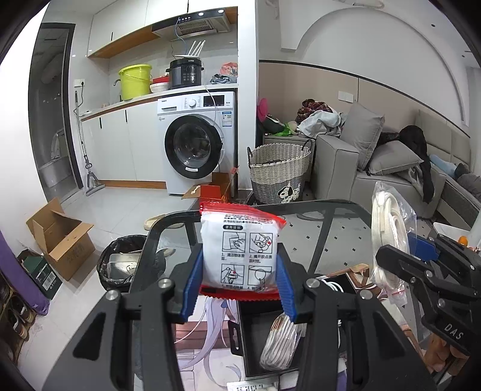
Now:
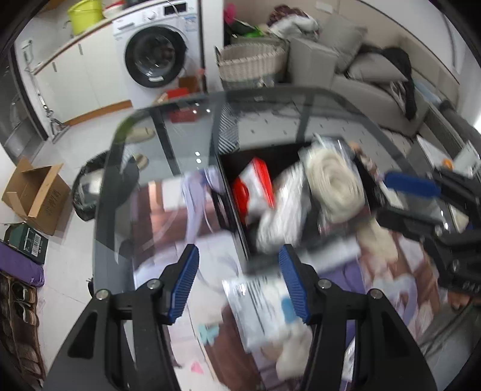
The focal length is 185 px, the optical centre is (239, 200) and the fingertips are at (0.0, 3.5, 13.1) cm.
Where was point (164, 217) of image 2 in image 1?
[187, 328]
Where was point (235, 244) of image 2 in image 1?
[242, 359]
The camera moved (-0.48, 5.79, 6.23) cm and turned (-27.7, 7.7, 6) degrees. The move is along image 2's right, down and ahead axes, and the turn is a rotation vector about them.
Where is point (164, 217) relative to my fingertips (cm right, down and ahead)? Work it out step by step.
Same point in image 1: (187, 328)
Lens distortion: too large to triangulate
Depth by eye ≈ 23.0 cm
Right of the camera ≈ -9.8 cm
Down from the camera ≈ 2.4 cm
From the fingertips = (right, down, depth) − fingertips = (-9.8, 2.4, 23.0) − (0.0, 3.5, 13.1) = (-9.8, -1.1, 9.9) cm
If I closed now, would that point be between the fingertips? no
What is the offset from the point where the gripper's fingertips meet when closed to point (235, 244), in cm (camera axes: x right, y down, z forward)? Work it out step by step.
Same point in image 1: (242, 359)
Lens distortion: too large to triangulate
Depth by eye ≈ 19.6 cm
Right of the camera = (x − centre x) × depth ÷ focal length = (235 − 239) × 19.6 ÷ 185 = -0.4 cm
Down from the camera = (y − centre y) × depth ÷ focal length = (244 − 200) × 19.6 ÷ 185 = 4.7 cm
From the fingertips = (right, down, depth) − fingertips = (-0.4, 4.7, 19.6) − (0.0, 3.5, 13.1) = (-0.4, 1.2, 6.5) cm
If I closed now, would that point be between the fingertips? no
